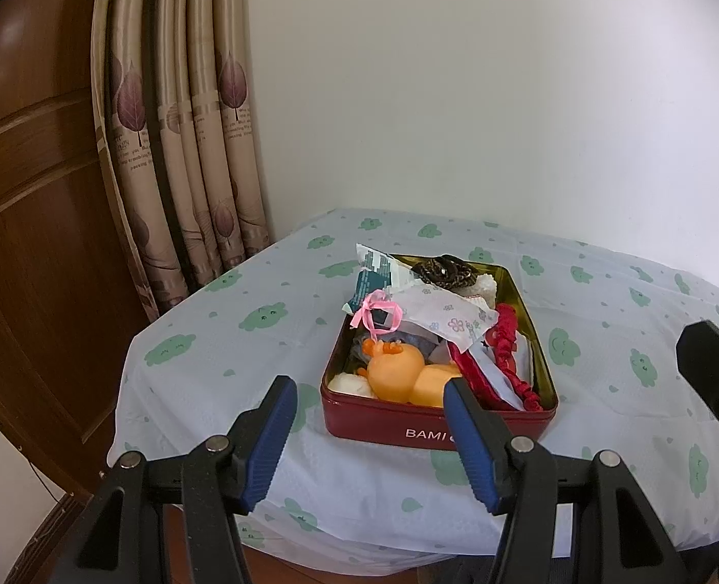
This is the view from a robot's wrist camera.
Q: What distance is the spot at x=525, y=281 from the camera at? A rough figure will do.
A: Its depth is about 44 centimeters.
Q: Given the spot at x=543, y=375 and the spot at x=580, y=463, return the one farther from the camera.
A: That would be the spot at x=543, y=375.
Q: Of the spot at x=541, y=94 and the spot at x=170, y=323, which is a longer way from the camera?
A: Looks like the spot at x=541, y=94.
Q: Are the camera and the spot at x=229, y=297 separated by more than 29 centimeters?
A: yep
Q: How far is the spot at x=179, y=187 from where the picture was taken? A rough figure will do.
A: I'd say 63 centimeters.
